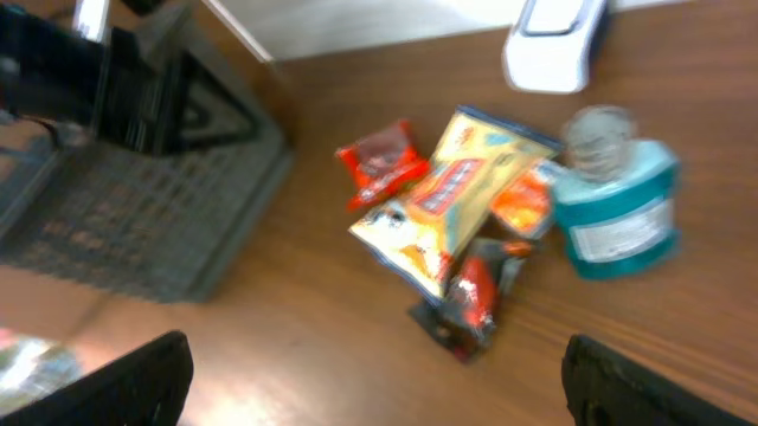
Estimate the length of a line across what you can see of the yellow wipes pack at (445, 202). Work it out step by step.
Physical size ≈ 21.7 cm
Endpoints: (392, 268), (510, 122)
Size in the image = sqrt((510 - 392)^2 + (268 - 122)^2) = 188 px
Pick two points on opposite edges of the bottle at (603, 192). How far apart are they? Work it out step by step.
Physical size ≈ 7.4 cm
Endpoints: (552, 192), (673, 192)
Size in the image = 673 - 552 = 121 px
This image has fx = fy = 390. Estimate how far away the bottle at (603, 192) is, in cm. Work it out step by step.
Distance from the camera = focal length * physical size / size in the image = 390 * 7.4 / 121 = 23.9 cm
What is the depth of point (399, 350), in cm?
40.0
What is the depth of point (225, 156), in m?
0.595
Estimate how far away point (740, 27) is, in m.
0.380
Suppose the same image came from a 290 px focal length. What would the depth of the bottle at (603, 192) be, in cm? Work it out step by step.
Distance from the camera = focal length * physical size / size in the image = 290 * 7.4 / 121 = 17.7 cm
